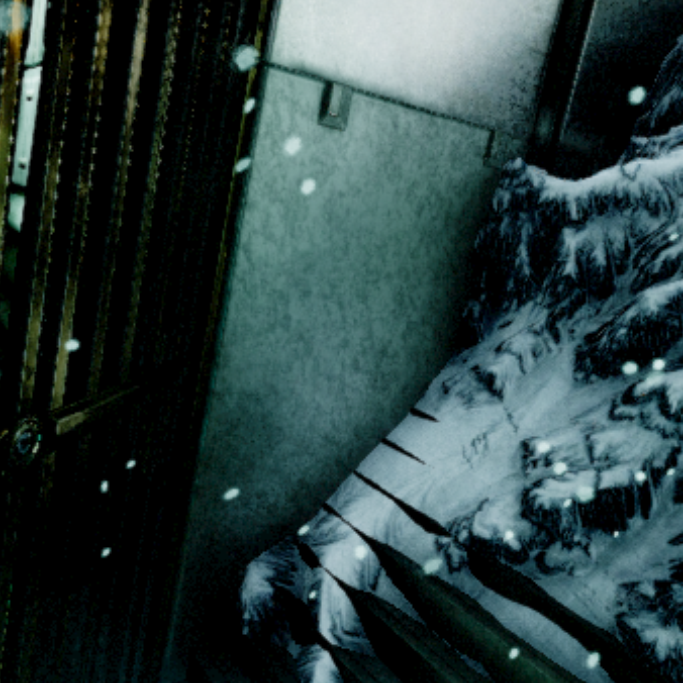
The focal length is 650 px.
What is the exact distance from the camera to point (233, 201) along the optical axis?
89.8 inches

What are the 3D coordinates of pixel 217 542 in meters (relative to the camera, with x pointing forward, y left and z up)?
(2.72, 0.54, -0.84)

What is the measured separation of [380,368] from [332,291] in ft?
1.70

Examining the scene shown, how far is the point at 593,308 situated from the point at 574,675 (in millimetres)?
1395

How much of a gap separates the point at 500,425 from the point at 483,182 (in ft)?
3.68

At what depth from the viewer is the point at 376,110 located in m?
2.61

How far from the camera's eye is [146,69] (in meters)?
2.05

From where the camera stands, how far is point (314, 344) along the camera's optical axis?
276cm

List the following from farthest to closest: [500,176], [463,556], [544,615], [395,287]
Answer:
1. [500,176]
2. [395,287]
3. [463,556]
4. [544,615]

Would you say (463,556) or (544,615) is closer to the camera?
(544,615)

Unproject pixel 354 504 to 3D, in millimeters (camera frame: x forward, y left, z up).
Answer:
(3027, -32, -723)

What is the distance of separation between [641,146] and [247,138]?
7.09 feet

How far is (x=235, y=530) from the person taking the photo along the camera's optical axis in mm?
2766

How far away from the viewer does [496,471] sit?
112 inches

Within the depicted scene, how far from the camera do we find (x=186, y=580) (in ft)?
8.76

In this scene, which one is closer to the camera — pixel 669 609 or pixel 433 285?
pixel 669 609

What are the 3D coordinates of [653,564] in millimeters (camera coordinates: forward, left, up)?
(2376, -975, -712)

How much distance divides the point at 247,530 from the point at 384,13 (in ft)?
7.17

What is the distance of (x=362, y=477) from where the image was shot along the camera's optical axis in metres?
3.10

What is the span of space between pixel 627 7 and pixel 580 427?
87.7 inches

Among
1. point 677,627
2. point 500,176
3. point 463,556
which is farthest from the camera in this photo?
point 500,176

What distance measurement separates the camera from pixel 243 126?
7.28 feet
